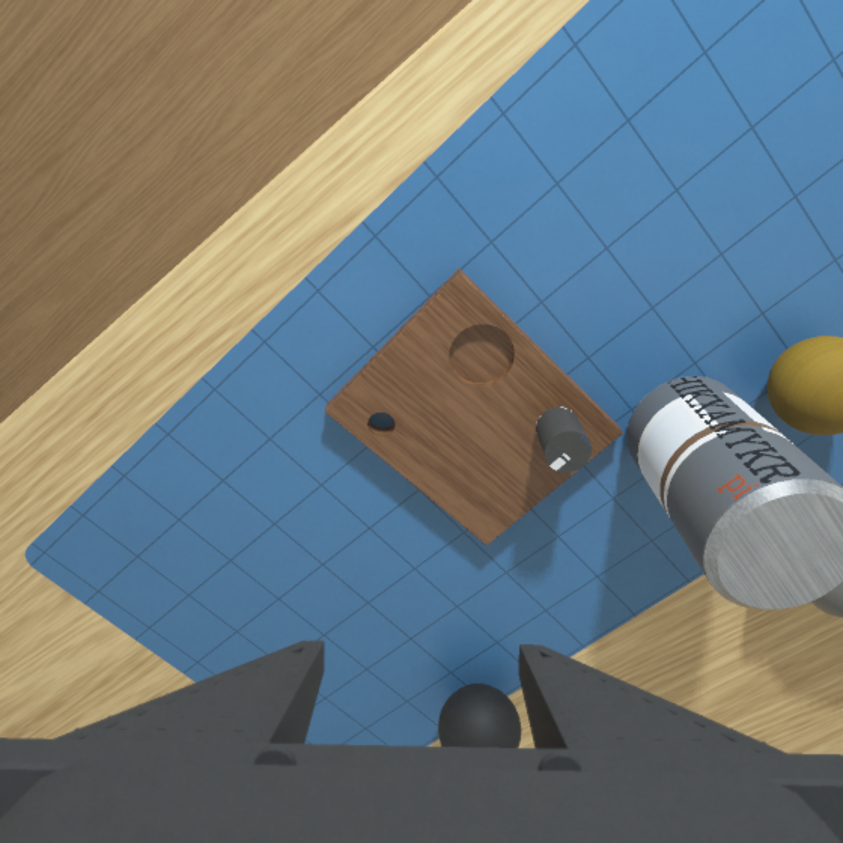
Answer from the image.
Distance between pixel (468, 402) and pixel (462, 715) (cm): 21.3 cm
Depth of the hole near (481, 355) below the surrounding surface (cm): 0.6 cm
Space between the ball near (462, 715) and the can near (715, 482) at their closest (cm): 18.1 cm
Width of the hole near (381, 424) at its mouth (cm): 1.6 cm
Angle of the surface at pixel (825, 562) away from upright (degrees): 90 deg
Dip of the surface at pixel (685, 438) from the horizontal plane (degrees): 90 deg
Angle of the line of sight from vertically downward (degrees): 25 deg
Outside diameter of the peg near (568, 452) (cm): 2.4 cm
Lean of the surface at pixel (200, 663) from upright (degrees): 90 deg
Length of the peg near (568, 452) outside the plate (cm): 3.1 cm
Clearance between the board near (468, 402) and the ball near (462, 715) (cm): 11.1 cm
